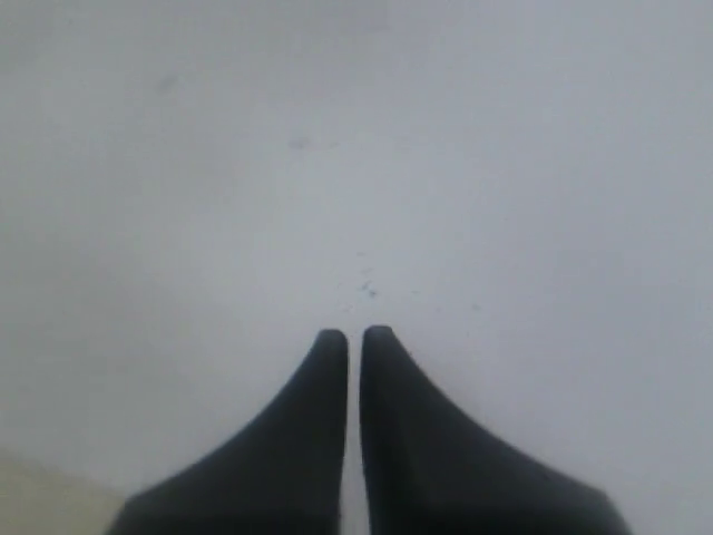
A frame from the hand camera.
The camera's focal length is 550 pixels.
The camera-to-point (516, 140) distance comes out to 15.6 inches.
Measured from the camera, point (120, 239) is 16.1 inches away.
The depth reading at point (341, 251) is 17.2 inches.
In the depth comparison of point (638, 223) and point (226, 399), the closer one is point (638, 223).
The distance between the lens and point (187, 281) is 17.0 inches.
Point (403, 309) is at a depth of 17.8 inches.
